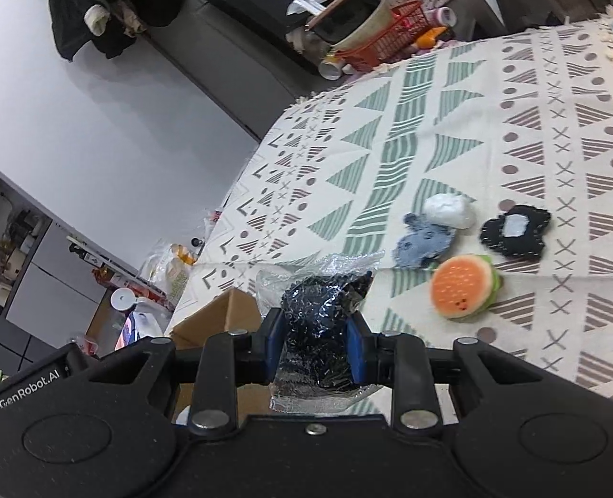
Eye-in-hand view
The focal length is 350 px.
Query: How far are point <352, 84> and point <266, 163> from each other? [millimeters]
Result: 234
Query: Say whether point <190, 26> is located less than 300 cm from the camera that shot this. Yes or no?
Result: yes
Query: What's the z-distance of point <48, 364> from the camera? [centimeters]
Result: 11.4
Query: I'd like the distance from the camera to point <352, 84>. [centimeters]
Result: 64.2
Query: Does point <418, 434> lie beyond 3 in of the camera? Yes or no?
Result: no
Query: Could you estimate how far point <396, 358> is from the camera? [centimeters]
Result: 8.5
